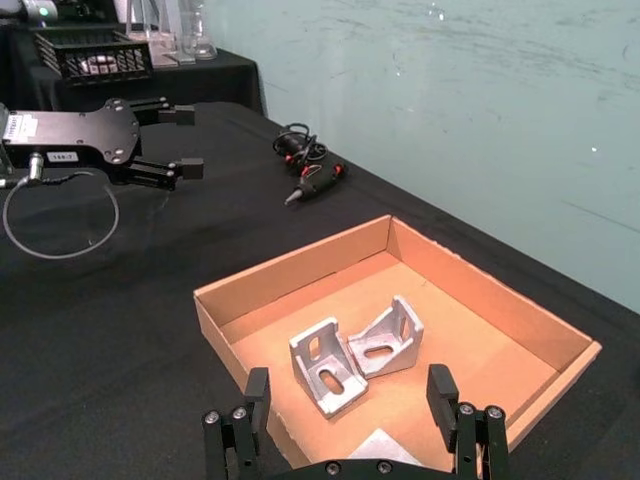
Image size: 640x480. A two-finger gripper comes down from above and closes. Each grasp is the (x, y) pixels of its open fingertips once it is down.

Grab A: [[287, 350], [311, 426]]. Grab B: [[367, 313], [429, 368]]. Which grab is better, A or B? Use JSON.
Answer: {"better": "B", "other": "slips"}

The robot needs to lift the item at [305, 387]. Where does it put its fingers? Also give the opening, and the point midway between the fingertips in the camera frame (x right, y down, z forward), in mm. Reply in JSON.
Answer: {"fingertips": [[284, 380], [362, 319]], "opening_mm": 81, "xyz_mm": [5, 76, 282]}

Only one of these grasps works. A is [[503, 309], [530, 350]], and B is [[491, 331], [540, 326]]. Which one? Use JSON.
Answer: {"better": "B", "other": "finger_hits_object"}

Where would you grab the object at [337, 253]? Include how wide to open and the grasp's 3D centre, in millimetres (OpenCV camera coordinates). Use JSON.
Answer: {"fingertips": [[517, 397], [563, 435]], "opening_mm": 31, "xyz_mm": [138, 110, 245]}

